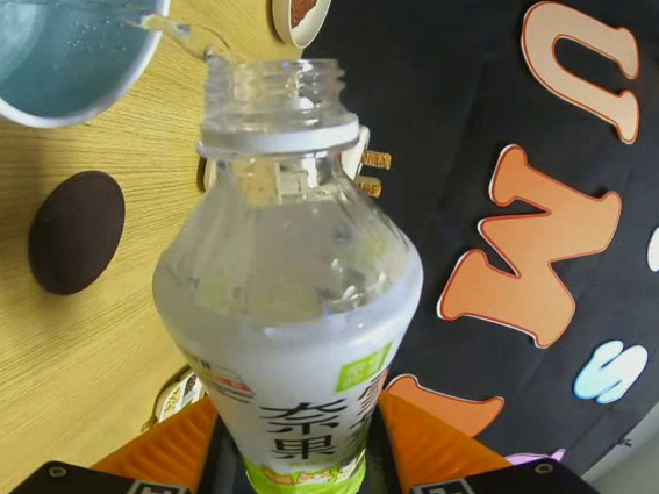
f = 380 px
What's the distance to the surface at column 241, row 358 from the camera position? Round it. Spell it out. Three inches
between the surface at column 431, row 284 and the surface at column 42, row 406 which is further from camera The surface at column 431, row 284
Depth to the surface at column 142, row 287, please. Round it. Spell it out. Sixteen inches
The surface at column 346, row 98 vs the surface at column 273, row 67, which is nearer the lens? The surface at column 273, row 67
